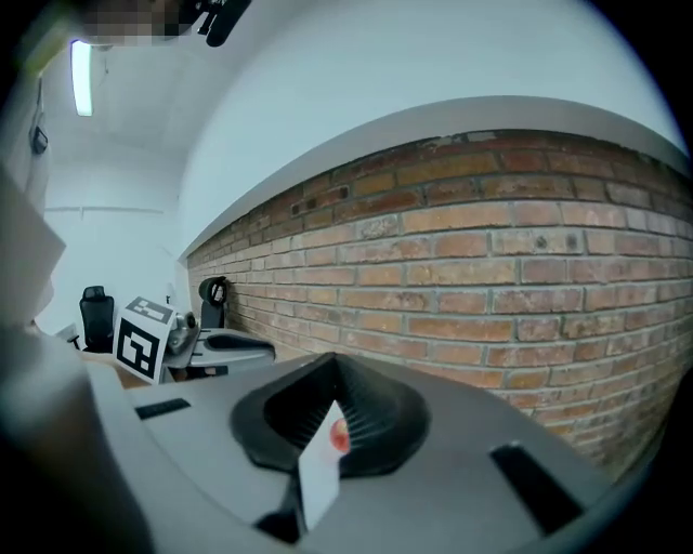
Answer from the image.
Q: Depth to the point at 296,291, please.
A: about 53.7 cm
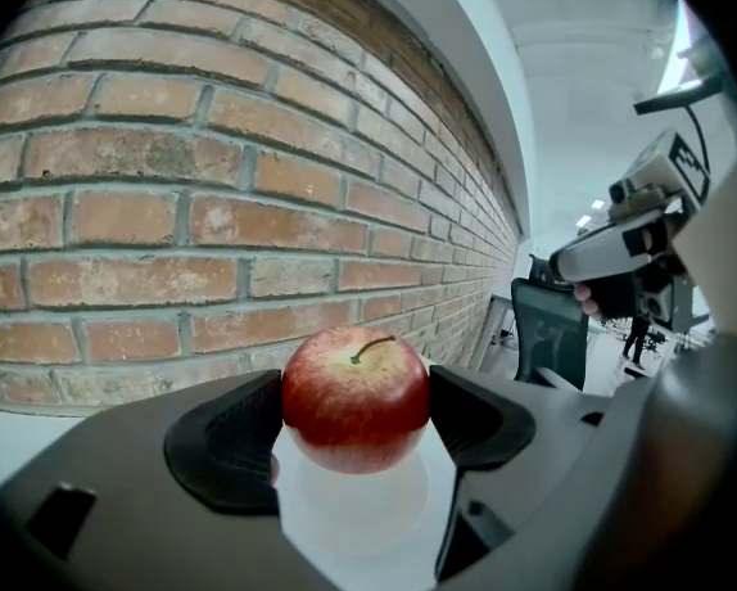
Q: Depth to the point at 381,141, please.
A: about 25.0 cm
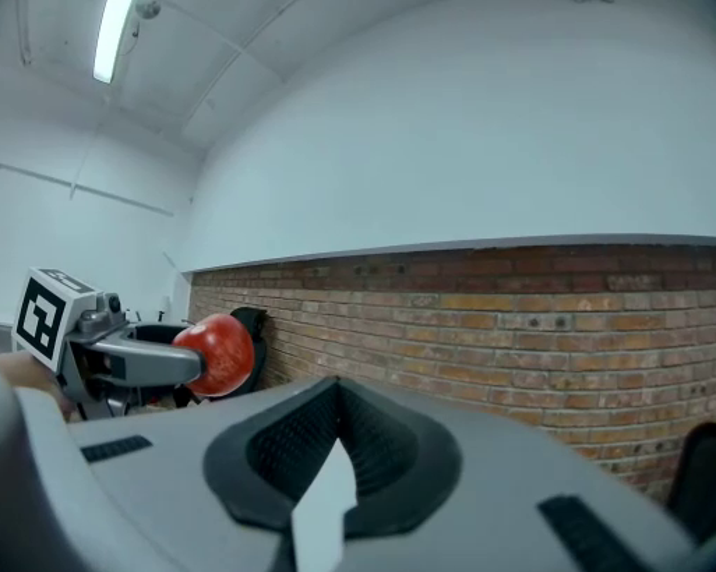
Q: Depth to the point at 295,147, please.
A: about 98.9 cm
